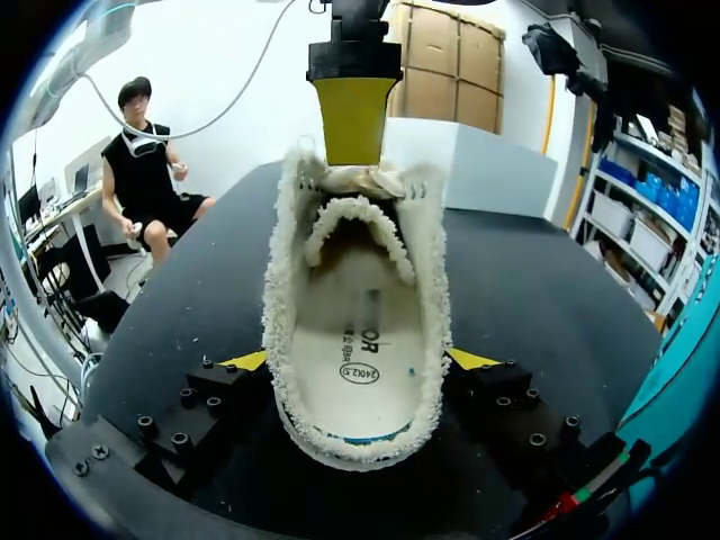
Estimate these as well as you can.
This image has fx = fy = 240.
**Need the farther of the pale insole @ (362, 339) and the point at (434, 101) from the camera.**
The point at (434, 101), by depth.

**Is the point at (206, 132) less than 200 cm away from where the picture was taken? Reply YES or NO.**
YES

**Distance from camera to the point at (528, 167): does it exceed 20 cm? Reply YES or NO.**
YES

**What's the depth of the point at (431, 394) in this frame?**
Close to 8 cm.

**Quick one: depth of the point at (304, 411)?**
The point at (304, 411) sits about 7 cm away.

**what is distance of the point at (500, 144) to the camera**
About 31 cm from the camera.

